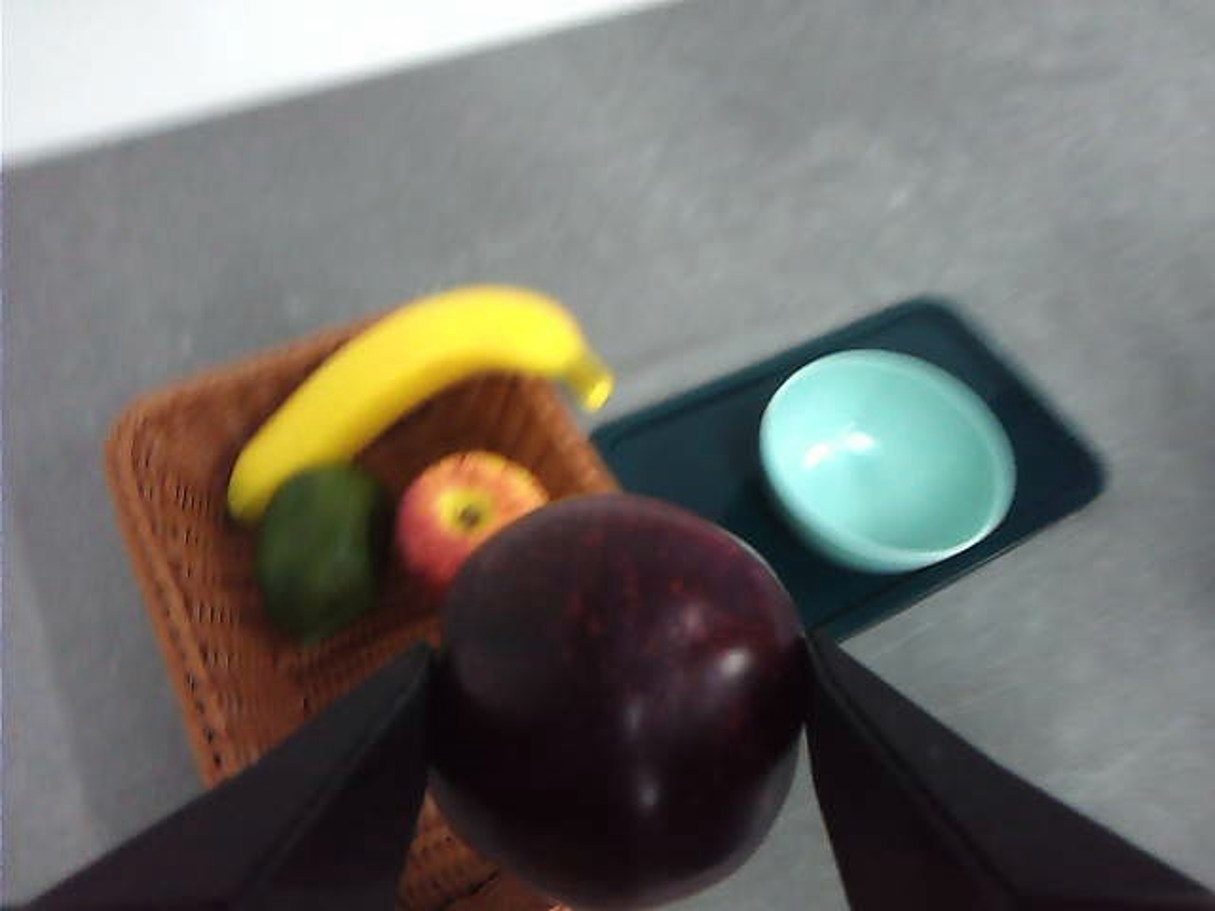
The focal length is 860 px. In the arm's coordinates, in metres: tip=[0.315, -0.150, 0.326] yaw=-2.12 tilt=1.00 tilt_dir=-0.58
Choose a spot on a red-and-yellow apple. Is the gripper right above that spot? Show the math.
Red-and-yellow apple: pixel (466, 517)
Going straight down, the gripper lands at: (628, 663)
Gap right in the picture ≈ -0.060 m
Gap up in the picture ≈ 0.151 m
Picture right, in the arm's axes = (cos(yaw), sin(yaw)) = (cos(-2.12), sin(-2.12)) = (-0.522, -0.853)
Picture up, in the arm's axes = (-sin(yaw), cos(yaw)) = (0.853, -0.522)
Move = gap right × picture right + gap up × picture up = -0.060 × (-0.522, -0.853) + 0.151 × (0.853, -0.522) = (0.160, -0.028) m
Goal = tip + move = (0.315, -0.150) + (0.160, -0.028) = (0.475, -0.178) m
Distance to move = √(0.160² + (-0.028)²) = 0.162 m
Lined up (within 0.02 m)? 0.162 ≥ 0.02, so no
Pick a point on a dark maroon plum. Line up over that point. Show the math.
Dark maroon plum: pixel (619, 695)
Going straight down, the gripper lands at: (628, 663)
Gap right in the picture ≈ -0.002 m
Gap up in the picture ≈ -0.013 m
Picture right, in the arm's axes = (cos(yaw), sin(yaw)) = (cos(-2.12), sin(-2.12)) = (-0.522, -0.853)
Picture up, in the arm's axes = (-sin(yaw), cos(yaw)) = (0.853, -0.522)
Move = gap right × picture right + gap up × picture up = -0.002 × (-0.522, -0.853) + (-0.013) × (0.853, -0.522) = (-0.010, 0.008) m
Goal = tip + move = (0.315, -0.150) + (-0.010, 0.008) = (0.305, -0.142) m
Distance to move = √((-0.010)² + 0.008²) = 0.013 m
Lined up to begin with (within 0.02 m)? 0.013 < 0.02, so yes
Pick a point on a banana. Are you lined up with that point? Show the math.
Banana: pixel (409, 372)
Going straight down, the gripper lands at: (628, 663)
Gap right in the picture ≈ -0.092 m
Gap up in the picture ≈ 0.223 m
Picture right, in the arm's axes = (cos(yaw), sin(yaw)) = (cos(-2.12), sin(-2.12)) = (-0.522, -0.853)
Picture up, in the arm's axes = (-sin(yaw), cos(yaw)) = (0.853, -0.522)
Move = gap right × picture right + gap up × picture up = -0.092 × (-0.522, -0.853) + 0.223 × (0.853, -0.522) = (0.238, -0.038) m
Goal = tip + move = (0.315, -0.150) + (0.238, -0.038) = (0.553, -0.188) m
Distance to move = √(0.238² + (-0.038)²) = 0.241 m
Lined up (within 0.02 m)? 0.241 ≥ 0.02, so no
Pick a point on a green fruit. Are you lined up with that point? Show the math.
Green fruit: pixel (321, 545)
Going straight down, the gripper lands at: (628, 663)
Gap right in the picture ≈ -0.122 m
Gap up in the picture ≈ 0.144 m
Picture right, in the arm's axes = (cos(yaw), sin(yaw)) = (cos(-2.12), sin(-2.12)) = (-0.522, -0.853)
Picture up, in the arm's axes = (-sin(yaw), cos(yaw)) = (0.853, -0.522)
Move = gap right × picture right + gap up × picture up = -0.122 × (-0.522, -0.853) + 0.144 × (0.853, -0.522) = (0.187, 0.029) m
Goal = tip + move = (0.315, -0.150) + (0.187, 0.029) = (0.502, -0.121) m
Distance to move = √(0.187² + 0.029²) = 0.189 m
Lined up (within 0.02 m)? 0.189 ≥ 0.02, so no
